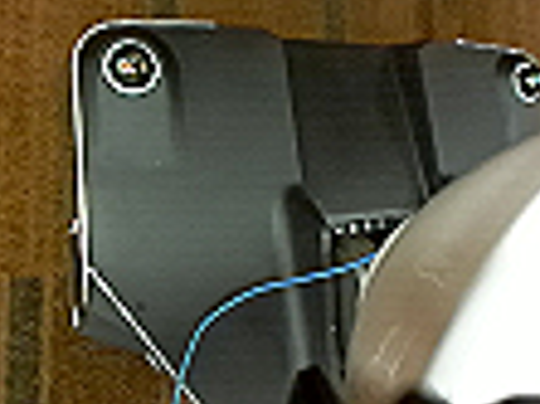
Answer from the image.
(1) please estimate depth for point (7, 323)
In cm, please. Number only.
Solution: 64.5
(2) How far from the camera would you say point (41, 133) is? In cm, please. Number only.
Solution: 66.5
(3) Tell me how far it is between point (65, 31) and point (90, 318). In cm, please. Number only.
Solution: 49.4
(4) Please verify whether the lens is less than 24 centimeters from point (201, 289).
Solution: no
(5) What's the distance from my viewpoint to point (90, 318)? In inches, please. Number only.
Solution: 15.6
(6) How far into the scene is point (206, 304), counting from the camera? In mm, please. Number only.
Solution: 428
